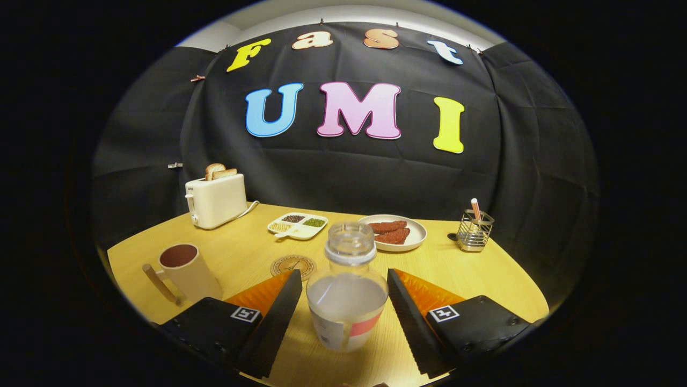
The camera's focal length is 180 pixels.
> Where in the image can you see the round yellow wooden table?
column 472, row 269
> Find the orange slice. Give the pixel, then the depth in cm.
I'd need a view that shows the orange slice, and this one doesn't.
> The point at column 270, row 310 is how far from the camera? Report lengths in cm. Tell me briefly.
Approximately 7.6 cm.
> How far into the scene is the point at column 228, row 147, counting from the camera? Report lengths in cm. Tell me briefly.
72.4 cm from the camera.
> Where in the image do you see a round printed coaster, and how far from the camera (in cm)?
column 292, row 265, 30.1 cm
